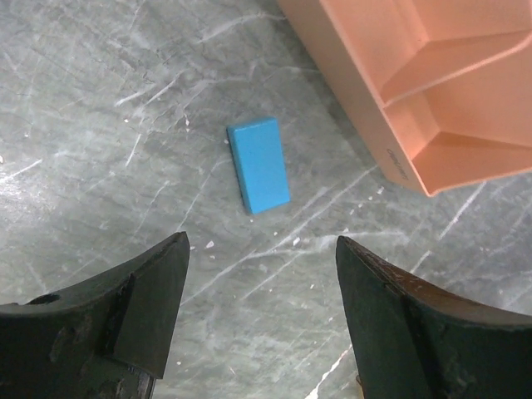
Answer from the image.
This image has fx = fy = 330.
### What gripper opening do I need for the small blue block, in centimeters?
approximately 3cm

### Measure the small blue block for me, longest side. Answer in centimeters.
approximately 6cm

### How far from the camera would you say the box is, in centimeters?
approximately 18cm

